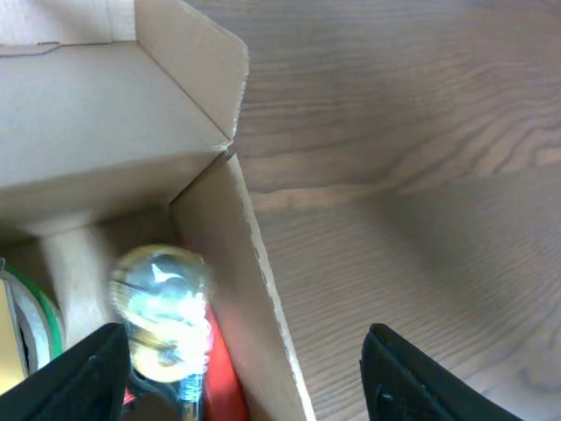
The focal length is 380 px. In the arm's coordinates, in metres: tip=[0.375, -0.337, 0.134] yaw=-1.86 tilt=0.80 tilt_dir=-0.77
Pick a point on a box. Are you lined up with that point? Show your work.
Box: pixel (54, 105)
Going straight down, the gripper lands at: (135, 321)
Error right in the image ≈ -0.053 m
Error up in the image ≈ 0.090 m
Image right, in the arm's axes = (cos(yaw), sin(yaw)) = (cos(-1.86), sin(-1.86)) = (-0.285, -0.958)
Image up, in the arm's axes = (-sin(yaw), cos(yaw)) = (0.958, -0.285)
Move = error right * image right + error up * image up = -0.053 * (-0.285, -0.958) + 0.090 * (0.958, -0.285) = (0.101, 0.025) m
Target = tip + move = (0.375, -0.337) + (0.101, 0.025) = (0.476, -0.312) m
Distance to move = sqrt(0.101^2 + 0.025^2) = 0.104 m
Lined up (within 0.02 m)? 0.104 >= 0.02, so no
